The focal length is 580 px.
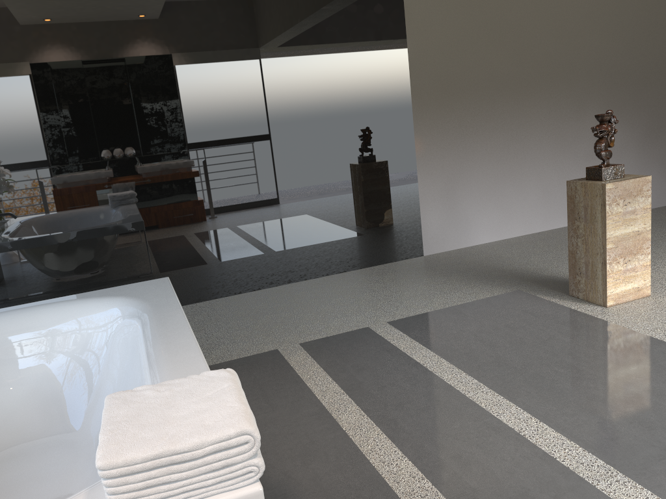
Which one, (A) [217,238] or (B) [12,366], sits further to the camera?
(A) [217,238]

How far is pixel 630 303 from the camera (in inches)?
128

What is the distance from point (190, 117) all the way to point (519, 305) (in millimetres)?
2481

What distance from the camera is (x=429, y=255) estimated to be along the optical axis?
482cm

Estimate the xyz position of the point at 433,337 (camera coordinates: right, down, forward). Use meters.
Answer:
(0.54, 0.50, 3.07)

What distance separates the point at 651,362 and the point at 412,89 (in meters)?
2.76

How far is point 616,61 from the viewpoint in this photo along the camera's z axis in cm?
520

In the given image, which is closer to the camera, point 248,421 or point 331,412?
point 248,421

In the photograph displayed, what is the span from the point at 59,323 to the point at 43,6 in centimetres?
213

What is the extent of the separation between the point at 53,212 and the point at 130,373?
1953 mm

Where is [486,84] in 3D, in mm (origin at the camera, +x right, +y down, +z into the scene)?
(1263, -1317, 4756)

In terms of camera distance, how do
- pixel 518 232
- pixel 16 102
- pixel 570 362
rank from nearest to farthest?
pixel 570 362 → pixel 16 102 → pixel 518 232

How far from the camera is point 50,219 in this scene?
3.75m

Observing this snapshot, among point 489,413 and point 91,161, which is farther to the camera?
point 91,161

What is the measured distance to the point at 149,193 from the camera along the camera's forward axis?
395 cm

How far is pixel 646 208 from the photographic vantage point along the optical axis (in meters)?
3.20

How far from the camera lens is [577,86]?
509 cm

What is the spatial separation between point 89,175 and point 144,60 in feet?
2.77

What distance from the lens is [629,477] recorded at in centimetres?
180

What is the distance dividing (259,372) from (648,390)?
1.73 meters

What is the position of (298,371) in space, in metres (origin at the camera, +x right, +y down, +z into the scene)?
(-0.17, 0.63, 2.84)

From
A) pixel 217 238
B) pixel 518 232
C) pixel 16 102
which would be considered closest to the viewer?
pixel 16 102

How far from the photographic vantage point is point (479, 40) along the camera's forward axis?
4669 millimetres
